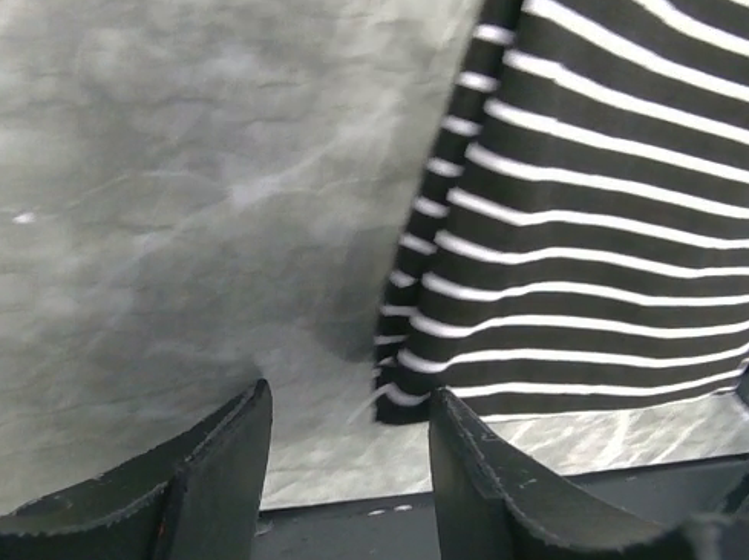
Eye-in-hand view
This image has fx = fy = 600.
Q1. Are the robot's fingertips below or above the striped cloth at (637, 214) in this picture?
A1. Below

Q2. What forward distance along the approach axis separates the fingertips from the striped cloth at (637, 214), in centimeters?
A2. 5.4 cm

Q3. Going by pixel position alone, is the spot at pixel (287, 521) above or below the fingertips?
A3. Below

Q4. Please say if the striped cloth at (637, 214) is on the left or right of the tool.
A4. Right

